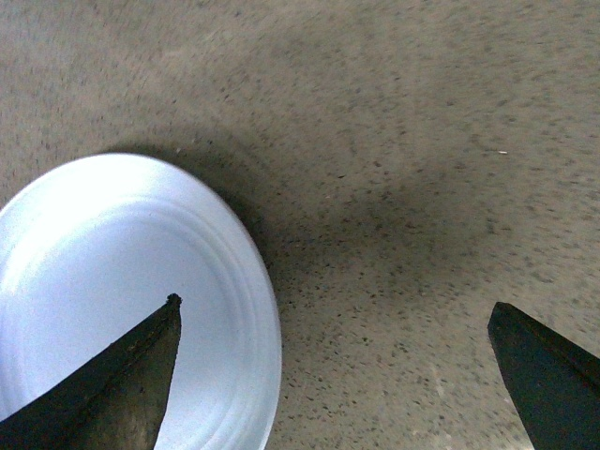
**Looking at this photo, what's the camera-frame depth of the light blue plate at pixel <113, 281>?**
8.9 in

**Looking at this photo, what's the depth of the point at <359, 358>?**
7.6 in

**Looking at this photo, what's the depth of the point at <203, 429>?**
8.0 in

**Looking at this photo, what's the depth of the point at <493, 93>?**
7.8 in

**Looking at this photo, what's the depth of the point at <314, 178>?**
8.4 in

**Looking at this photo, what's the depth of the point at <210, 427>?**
7.9 in

